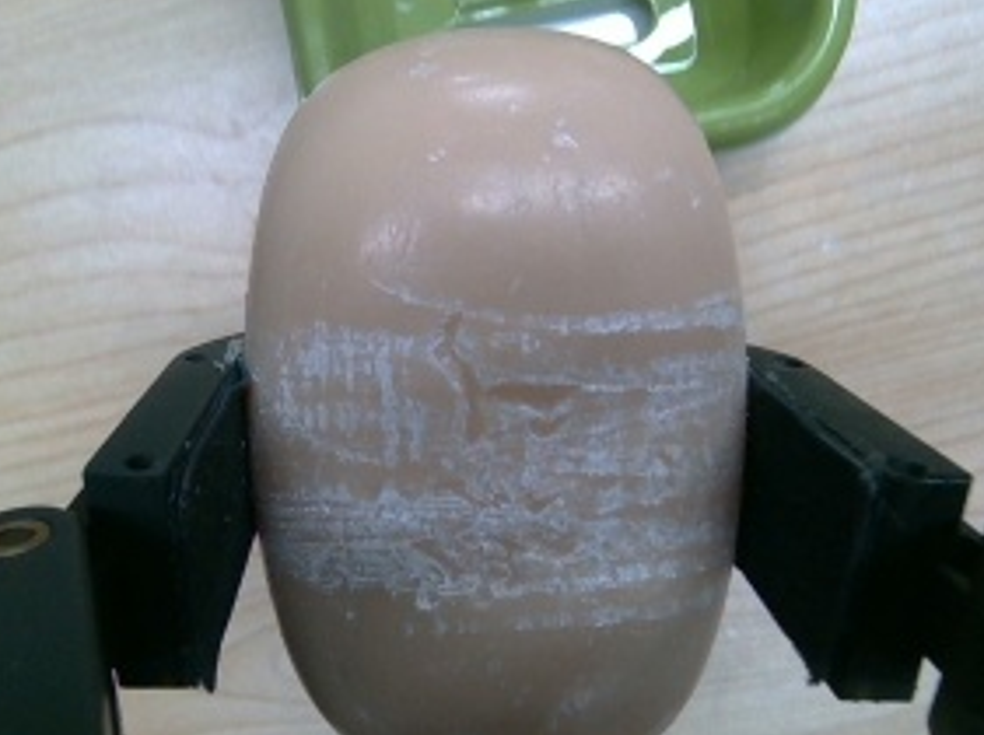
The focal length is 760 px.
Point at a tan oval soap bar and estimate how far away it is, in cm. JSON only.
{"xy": [495, 341], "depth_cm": 6.9}
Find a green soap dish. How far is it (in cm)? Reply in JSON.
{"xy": [733, 22], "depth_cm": 14.7}
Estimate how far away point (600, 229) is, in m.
0.07
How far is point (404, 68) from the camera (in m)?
0.08
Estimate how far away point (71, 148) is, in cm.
16.8
